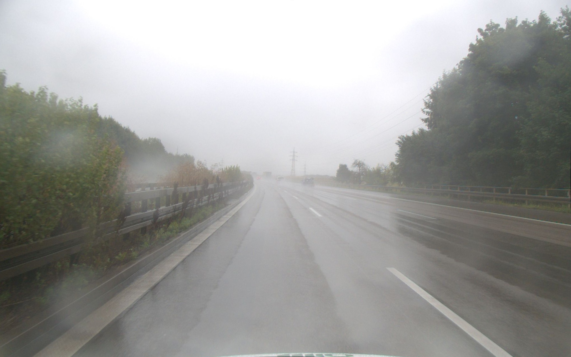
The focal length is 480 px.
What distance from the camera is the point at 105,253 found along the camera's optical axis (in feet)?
24.7

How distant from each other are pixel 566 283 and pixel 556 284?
327 mm

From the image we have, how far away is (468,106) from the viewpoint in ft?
135

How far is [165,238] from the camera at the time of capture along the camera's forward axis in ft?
32.6

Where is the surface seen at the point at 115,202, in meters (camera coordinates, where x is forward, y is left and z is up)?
(7.68, 2.80, -0.40)

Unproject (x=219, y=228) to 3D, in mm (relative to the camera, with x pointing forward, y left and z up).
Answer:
(14951, 2194, -1565)

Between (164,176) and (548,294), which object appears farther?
(164,176)

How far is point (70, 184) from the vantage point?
5842 millimetres

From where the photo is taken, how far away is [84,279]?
19.7 feet

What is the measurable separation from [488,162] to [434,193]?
6.96 m

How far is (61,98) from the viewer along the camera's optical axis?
603 centimetres

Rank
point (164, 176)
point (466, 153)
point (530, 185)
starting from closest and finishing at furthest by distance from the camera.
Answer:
point (164, 176), point (530, 185), point (466, 153)

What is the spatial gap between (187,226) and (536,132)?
25920 mm

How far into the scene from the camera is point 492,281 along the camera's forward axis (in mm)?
7352

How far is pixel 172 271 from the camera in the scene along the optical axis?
7857 mm

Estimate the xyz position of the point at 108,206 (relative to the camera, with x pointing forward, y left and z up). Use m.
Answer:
(7.52, 2.85, -0.46)

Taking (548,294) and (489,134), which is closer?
(548,294)

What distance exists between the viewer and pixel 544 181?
100 ft

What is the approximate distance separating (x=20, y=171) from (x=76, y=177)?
6.30 feet

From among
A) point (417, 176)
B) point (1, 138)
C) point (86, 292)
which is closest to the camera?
point (1, 138)

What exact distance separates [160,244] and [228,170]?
27800mm

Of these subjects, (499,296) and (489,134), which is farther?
(489,134)

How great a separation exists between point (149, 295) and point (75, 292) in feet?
2.86
